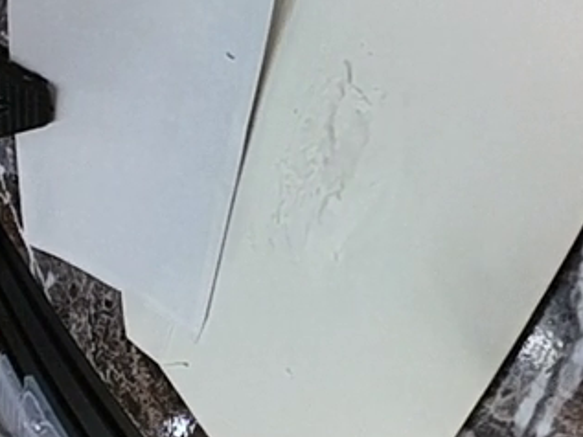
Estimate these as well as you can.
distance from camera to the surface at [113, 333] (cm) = 26
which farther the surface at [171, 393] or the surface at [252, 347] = surface at [171, 393]
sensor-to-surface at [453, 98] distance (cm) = 14
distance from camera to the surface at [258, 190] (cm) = 19
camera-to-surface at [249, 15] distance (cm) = 18
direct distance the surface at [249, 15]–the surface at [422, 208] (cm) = 8
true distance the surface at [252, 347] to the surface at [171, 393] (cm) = 6
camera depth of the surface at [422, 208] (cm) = 14
